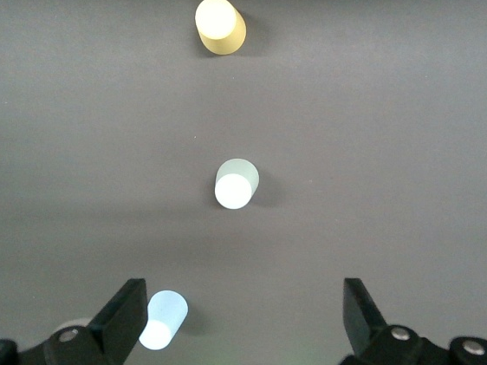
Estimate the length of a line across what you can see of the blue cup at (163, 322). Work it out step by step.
True size ≈ 10.4 cm
Edge pixels: (156, 350), (172, 291)
Size in the image = √((172 - 156)² + (350 - 291)²) = 61 px
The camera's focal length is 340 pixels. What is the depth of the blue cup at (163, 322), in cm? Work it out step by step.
Distance from the camera = focal length × true size / size in the image = 340 × 10.4 / 61 = 58.0 cm
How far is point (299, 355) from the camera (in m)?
0.665
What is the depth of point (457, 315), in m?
0.641
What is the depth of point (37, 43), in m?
0.552
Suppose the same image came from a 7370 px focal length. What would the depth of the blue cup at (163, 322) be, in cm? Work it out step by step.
Distance from the camera = focal length × true size / size in the image = 7370 × 10.4 / 61 = 1256.5 cm
